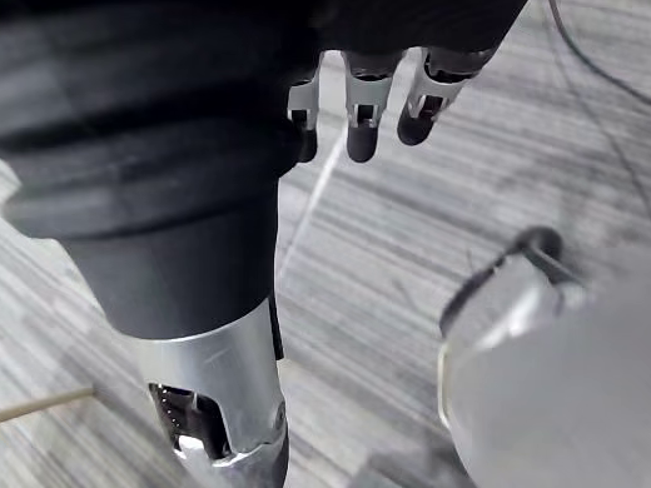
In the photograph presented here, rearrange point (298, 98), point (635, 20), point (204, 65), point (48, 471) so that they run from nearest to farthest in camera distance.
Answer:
point (204, 65)
point (298, 98)
point (635, 20)
point (48, 471)

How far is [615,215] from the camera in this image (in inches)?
19.58

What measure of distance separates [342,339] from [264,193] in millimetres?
576

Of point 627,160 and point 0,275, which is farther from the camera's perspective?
point 0,275

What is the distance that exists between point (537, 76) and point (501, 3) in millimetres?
546

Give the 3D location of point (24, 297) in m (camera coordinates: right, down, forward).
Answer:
(-0.749, 0.132, 0.898)

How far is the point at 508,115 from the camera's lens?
0.544 metres

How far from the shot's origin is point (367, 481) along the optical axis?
1.746 feet

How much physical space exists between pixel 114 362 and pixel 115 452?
0.184 meters

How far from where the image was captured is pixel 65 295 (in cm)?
84.2

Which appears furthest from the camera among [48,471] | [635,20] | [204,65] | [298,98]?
[48,471]

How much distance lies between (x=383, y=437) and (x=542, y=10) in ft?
2.119

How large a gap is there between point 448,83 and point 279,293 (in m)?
0.551

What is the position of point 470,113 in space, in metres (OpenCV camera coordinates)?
(0.208, -0.190, 0.561)

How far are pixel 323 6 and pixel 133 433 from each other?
89.5cm

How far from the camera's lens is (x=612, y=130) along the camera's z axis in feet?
1.646

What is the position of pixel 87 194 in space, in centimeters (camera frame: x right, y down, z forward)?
(-2.8, -0.6, 4.4)

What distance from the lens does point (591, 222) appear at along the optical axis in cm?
50.6

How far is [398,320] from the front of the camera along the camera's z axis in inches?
22.79

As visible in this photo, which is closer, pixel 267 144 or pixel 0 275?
pixel 267 144

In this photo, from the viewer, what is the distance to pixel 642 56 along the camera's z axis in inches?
19.35

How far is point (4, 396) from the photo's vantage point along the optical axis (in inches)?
35.83

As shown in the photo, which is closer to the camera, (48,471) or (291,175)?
(291,175)
